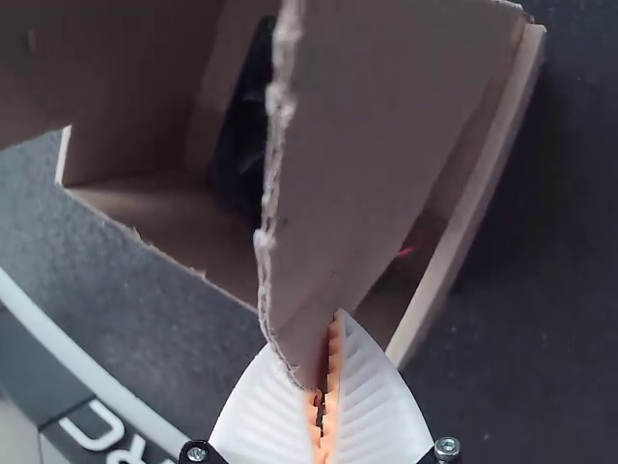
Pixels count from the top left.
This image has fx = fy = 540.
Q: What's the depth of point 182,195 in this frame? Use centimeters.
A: 25.9 cm.
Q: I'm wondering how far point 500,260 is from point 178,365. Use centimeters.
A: The distance is about 21.8 cm.
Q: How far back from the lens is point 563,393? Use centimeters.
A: Depth: 23.0 cm.
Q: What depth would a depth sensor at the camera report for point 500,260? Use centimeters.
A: Maybe 23.3 cm.
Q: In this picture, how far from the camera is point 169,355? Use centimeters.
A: Point 169,355 sits about 33.8 cm away.
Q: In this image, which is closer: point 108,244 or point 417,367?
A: I'd say point 417,367.
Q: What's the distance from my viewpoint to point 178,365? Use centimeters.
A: Approximately 33.7 cm.
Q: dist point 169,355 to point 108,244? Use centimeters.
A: Approximately 8.7 cm.
